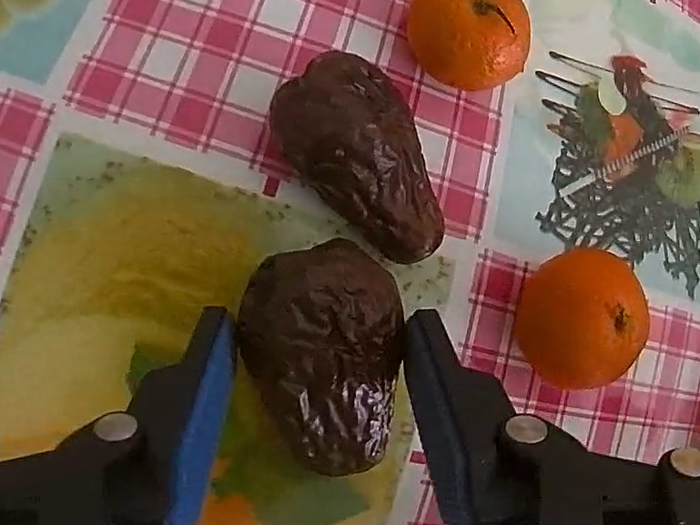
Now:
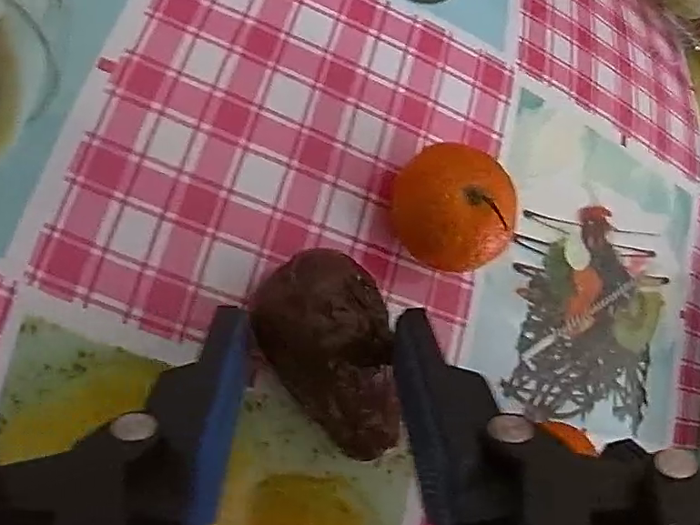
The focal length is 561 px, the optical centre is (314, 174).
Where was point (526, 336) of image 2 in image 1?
[562, 172]
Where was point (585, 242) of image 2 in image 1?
[619, 89]
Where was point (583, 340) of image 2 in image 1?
[625, 186]
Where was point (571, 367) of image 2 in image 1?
[614, 211]
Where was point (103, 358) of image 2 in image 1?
[129, 167]
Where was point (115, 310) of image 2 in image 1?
[143, 124]
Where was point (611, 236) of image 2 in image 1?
[648, 87]
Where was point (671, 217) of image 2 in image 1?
out of view
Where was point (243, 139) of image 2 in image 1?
out of view
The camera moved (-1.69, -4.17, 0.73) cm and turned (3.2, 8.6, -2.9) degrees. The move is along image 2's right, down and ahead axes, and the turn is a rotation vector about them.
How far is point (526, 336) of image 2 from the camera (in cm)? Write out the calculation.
Same point in image 1: (562, 172)
Lens distortion: too large to triangulate
Depth ≈ 17.1 cm
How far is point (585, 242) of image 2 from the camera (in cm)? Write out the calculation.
Same point in image 1: (619, 89)
Lens distortion: too large to triangulate
Depth ≈ 19.2 cm
